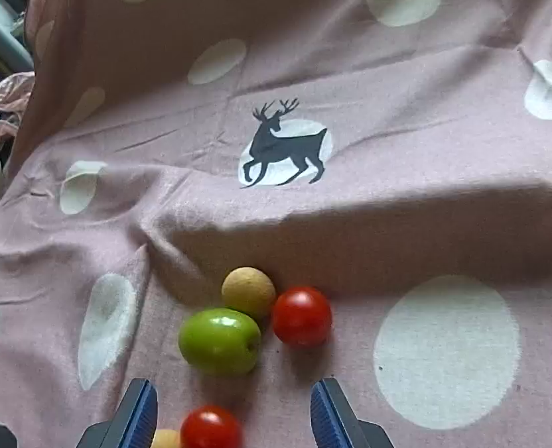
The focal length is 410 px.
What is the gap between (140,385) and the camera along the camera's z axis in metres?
0.103

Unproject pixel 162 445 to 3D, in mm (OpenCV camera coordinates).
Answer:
(-50, 100, 160)

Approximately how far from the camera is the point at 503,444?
0.418 feet

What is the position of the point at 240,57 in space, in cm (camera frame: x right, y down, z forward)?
(-3.2, -16.7, 38.4)

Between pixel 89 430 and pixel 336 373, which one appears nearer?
pixel 89 430

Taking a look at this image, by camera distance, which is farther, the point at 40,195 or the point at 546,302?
the point at 40,195

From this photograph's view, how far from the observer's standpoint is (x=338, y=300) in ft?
0.651

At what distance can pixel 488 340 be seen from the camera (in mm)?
157

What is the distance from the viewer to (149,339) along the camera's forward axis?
0.669ft

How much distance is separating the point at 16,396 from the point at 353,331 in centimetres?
24.1

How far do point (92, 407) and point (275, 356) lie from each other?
96 mm

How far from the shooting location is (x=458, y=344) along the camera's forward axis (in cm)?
16.2

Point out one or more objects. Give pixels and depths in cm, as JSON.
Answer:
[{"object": "green fruit", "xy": [219, 340], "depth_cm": 17.7}, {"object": "small tan ball", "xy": [249, 291], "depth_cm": 19.7}, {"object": "pink cloth", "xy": [535, 240], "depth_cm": 16.1}, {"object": "red tomato", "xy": [300, 316], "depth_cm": 17.8}]

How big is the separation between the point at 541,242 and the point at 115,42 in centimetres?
49.5

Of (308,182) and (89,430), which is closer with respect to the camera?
(89,430)

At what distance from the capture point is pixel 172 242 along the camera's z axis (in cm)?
22.5

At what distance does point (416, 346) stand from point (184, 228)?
5.32 inches

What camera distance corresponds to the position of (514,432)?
12.8 cm
